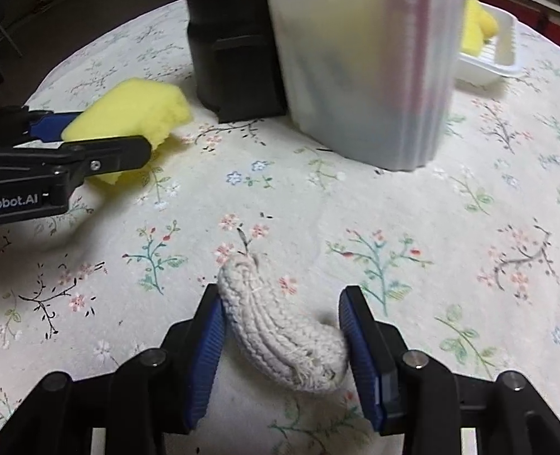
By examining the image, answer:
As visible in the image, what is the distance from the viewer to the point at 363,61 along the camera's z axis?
0.15 meters

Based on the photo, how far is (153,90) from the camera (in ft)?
0.60

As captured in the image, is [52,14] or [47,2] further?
[47,2]

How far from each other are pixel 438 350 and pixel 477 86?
0.727 ft

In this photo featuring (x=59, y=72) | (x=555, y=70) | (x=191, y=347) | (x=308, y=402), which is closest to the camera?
(x=191, y=347)

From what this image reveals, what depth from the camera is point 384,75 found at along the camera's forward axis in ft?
0.48

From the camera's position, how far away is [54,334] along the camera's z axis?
147 millimetres

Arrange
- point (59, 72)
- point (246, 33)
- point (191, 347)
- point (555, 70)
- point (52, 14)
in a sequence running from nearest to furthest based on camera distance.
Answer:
point (191, 347) → point (246, 33) → point (555, 70) → point (59, 72) → point (52, 14)

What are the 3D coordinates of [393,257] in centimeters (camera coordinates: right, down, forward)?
(5.5, 1.5, 15.9)

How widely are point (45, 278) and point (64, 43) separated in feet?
8.08

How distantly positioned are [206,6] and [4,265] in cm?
21.6

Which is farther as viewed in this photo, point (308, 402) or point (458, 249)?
point (458, 249)

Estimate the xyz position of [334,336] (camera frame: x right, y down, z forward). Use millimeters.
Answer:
(17, 34, 102)

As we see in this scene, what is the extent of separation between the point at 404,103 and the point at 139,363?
15.7 centimetres

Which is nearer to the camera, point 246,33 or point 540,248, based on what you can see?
point 540,248

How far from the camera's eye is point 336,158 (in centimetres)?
20.0

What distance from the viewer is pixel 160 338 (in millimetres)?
146

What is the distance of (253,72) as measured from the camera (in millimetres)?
202

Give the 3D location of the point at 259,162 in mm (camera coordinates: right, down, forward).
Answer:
(-12, -39, 204)

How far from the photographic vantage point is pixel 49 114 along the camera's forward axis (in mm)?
173

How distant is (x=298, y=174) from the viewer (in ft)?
0.64

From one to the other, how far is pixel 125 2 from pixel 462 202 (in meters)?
2.88

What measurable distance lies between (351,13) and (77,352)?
211mm
